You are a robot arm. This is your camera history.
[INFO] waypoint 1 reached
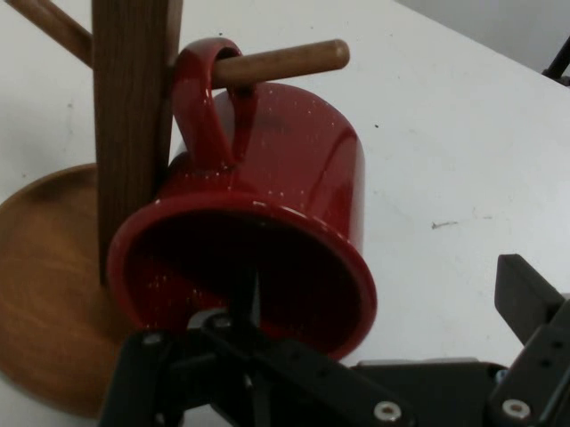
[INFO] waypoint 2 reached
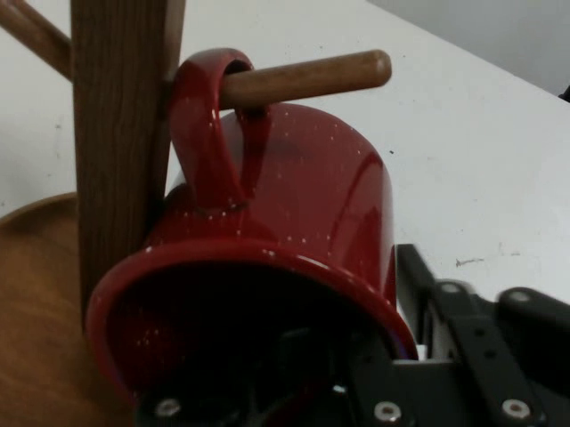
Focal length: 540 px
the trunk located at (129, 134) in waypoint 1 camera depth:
19.4 cm.
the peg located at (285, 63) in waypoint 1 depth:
17.5 cm.
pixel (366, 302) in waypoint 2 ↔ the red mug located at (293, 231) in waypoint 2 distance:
2.7 cm.
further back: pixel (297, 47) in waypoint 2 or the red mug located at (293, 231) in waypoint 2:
Pixel (297, 47) in waypoint 2.
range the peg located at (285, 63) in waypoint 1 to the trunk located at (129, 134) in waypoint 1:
6.2 cm.
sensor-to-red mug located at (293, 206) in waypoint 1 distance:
17.5 cm.
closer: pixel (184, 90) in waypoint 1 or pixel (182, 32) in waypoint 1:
Pixel (184, 90) in waypoint 1.
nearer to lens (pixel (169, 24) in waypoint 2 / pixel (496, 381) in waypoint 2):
Pixel (496, 381) in waypoint 2.
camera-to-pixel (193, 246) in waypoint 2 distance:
14.2 cm.
